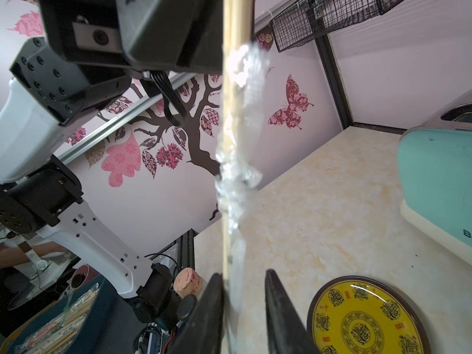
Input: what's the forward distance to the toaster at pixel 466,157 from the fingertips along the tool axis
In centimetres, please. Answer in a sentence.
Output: The fingertips would come level with the toaster at pixel 466,157 after a forward move of 14 centimetres.
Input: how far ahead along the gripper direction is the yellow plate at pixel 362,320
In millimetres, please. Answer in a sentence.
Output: For the fingertips to be even with the yellow plate at pixel 362,320, the arm must advance 112 millimetres.
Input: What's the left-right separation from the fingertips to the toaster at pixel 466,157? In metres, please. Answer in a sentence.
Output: Compared with the fingertips, the toaster at pixel 466,157 sits off to the side by 0.25 metres to the right.
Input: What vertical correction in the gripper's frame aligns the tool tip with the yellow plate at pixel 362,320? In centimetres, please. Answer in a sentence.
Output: The up/down move of the end effector in its own frame that lines it up with the yellow plate at pixel 362,320 is 23 centimetres down.
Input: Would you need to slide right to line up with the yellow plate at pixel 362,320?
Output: Yep
